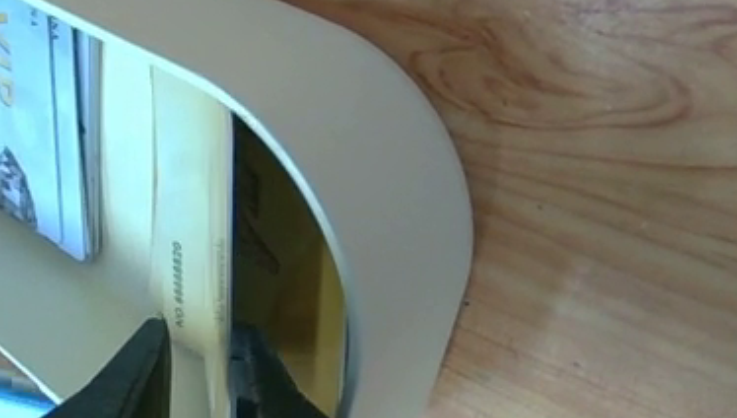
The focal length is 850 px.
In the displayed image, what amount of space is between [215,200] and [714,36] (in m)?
0.095

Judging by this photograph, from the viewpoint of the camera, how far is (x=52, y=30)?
0.637 feet

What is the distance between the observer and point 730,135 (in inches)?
5.09

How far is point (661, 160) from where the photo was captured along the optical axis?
136mm

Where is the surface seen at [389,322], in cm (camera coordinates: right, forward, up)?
(0.3, 13.7, -1.8)

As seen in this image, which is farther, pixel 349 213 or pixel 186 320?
pixel 186 320

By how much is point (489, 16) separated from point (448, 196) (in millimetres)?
30

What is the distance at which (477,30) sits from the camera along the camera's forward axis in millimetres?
146

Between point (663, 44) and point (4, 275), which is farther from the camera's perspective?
point (4, 275)

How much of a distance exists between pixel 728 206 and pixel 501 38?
42mm

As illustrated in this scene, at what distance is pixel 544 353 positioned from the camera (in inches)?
6.37

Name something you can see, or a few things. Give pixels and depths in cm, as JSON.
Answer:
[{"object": "pale whitish plastic card", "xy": [8, 125], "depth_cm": 21.8}, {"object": "yellow plastic card", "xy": [192, 237], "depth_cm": 18.3}]

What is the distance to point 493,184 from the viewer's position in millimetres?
155

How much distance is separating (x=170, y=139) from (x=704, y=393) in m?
0.112

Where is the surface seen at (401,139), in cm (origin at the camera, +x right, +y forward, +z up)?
(0.5, 14.3, 1.1)

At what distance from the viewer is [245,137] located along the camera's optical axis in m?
0.173

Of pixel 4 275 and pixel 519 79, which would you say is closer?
pixel 519 79

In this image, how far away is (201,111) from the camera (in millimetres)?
170
